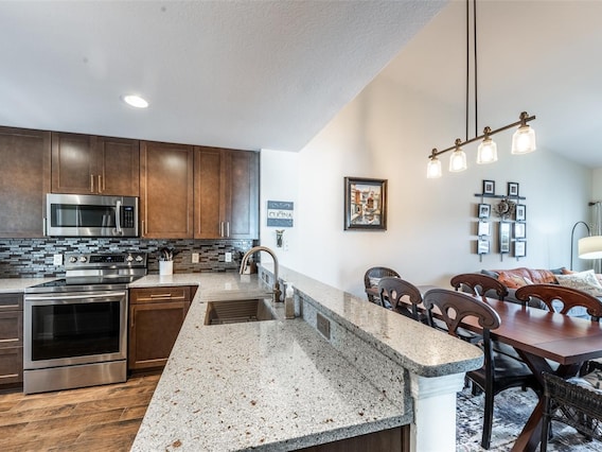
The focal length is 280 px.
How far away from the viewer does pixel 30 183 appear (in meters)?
2.41

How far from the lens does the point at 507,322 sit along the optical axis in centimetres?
200

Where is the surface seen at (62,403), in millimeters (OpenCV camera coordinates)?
(-1840, 1364, 2052)

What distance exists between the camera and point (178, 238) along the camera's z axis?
9.26ft

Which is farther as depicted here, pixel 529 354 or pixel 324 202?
pixel 324 202

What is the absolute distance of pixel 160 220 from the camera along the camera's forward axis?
108 inches

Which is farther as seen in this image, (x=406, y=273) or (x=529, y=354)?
(x=406, y=273)

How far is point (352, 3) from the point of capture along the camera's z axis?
112 centimetres

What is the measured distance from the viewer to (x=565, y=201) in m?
5.21

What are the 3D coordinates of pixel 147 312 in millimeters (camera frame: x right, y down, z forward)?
(-1387, 780, 2448)

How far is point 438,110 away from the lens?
4.21 m

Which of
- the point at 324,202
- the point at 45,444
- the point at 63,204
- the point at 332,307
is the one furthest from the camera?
the point at 324,202

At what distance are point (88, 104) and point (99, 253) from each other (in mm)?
1506

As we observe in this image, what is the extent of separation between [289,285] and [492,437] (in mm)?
1738

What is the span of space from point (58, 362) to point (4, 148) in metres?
1.92

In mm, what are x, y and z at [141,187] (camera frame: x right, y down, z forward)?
(-1595, -386, 2700)

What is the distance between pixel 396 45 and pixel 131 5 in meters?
1.18

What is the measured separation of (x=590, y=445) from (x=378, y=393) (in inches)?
82.4

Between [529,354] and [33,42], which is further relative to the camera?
[529,354]

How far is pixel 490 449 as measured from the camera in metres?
1.78

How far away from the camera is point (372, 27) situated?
1241 mm

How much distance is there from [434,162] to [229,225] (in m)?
2.15

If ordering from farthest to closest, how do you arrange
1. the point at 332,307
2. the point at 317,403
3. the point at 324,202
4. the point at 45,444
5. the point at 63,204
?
the point at 324,202 > the point at 63,204 > the point at 45,444 > the point at 332,307 > the point at 317,403
